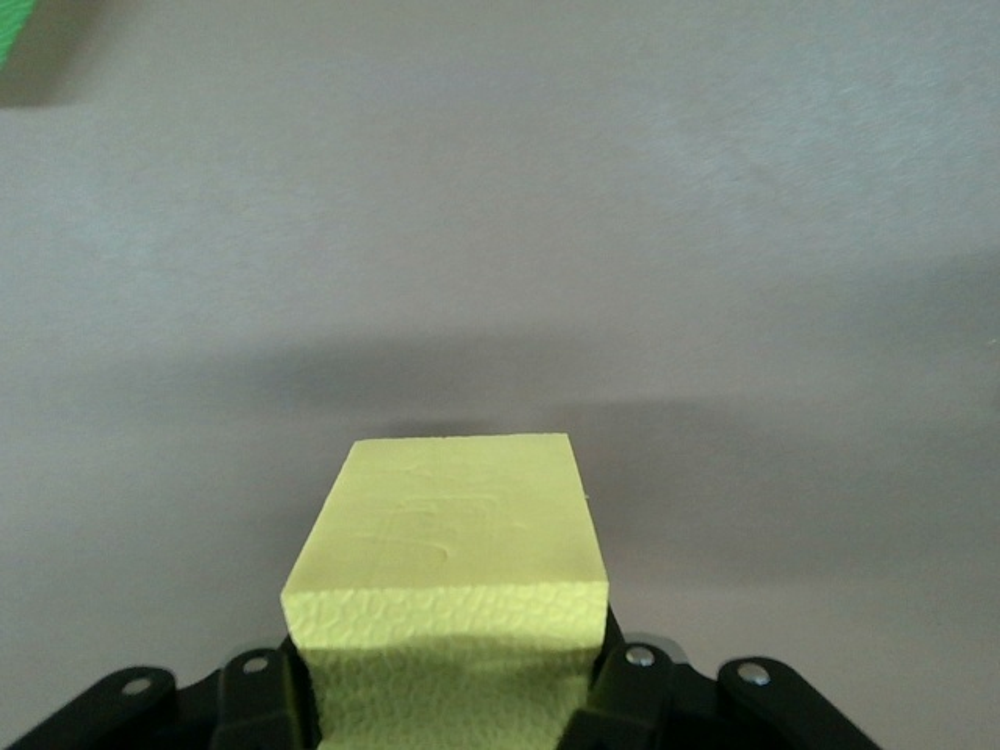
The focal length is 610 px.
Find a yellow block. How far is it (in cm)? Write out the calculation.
Pixel: (446, 592)
Edge pixels: (283, 592), (607, 592)
Span in the image = 607 - 283 = 324 px
True span: about 5.9 cm
Distance from the camera = focal length * true span / span in the image = 610 * 5.9 / 324 = 11.1 cm
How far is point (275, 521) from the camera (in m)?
0.269
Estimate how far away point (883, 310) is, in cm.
22.0
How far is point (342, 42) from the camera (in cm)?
22.6
